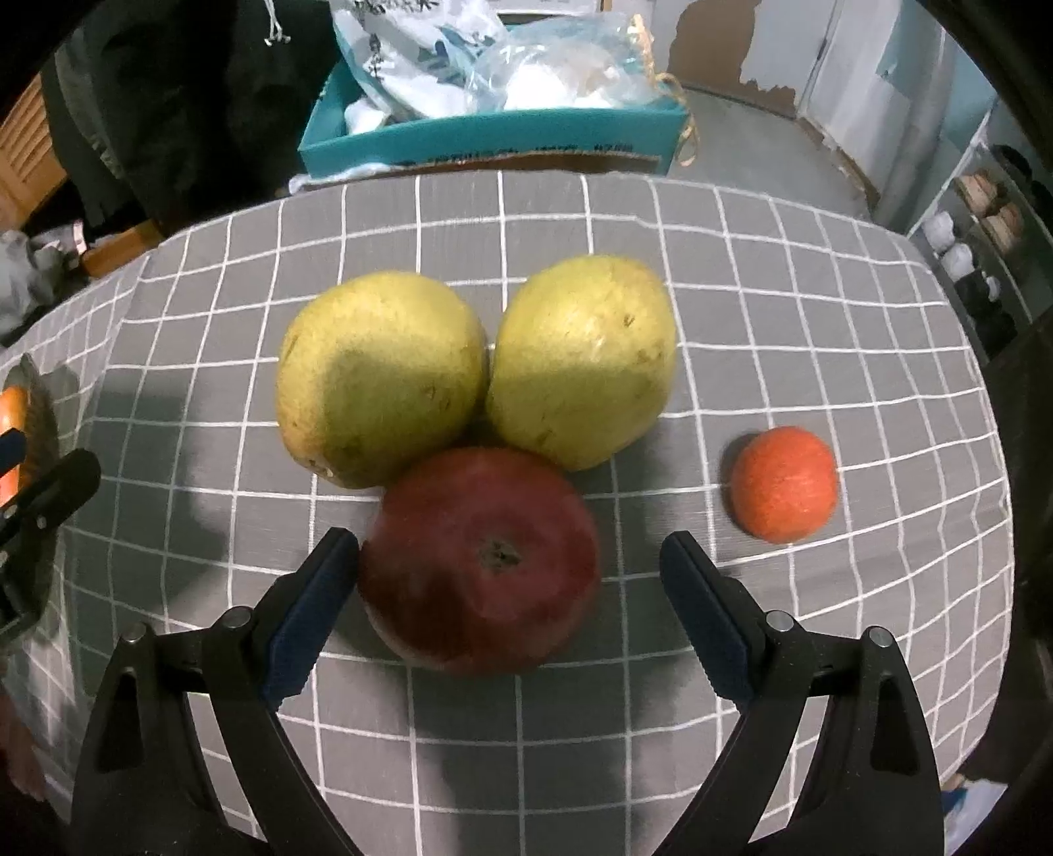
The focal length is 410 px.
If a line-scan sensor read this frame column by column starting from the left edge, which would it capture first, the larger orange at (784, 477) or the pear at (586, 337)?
the pear
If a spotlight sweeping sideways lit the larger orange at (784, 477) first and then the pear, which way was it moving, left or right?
left
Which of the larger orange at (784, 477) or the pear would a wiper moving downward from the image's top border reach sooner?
the pear
